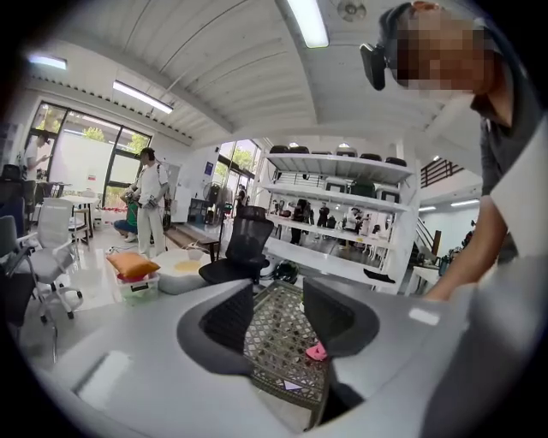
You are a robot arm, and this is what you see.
Let me know the depth of pixel (190, 183). A rough figure will do.
=> 3.6 m
Is pixel (318, 114) nearer the camera than pixel (182, 269), or is it the reverse?
=> pixel (182, 269)
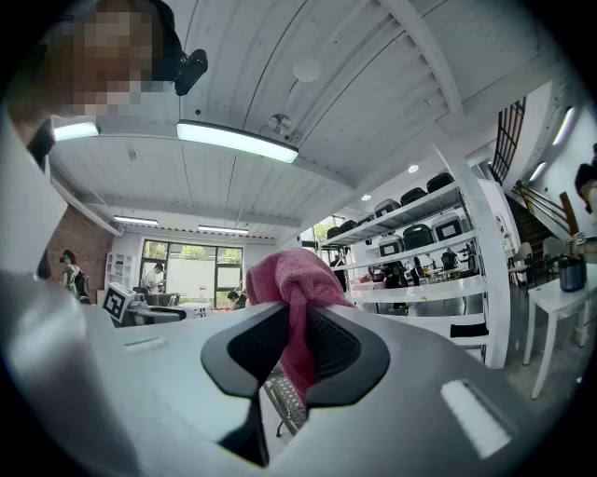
Let me know the depth of pixel (336, 174). A rough figure will do.
=> 2.1 m
Is pixel (202, 301) nearer the camera than pixel (249, 178), or is it the reverse?
=> pixel (249, 178)
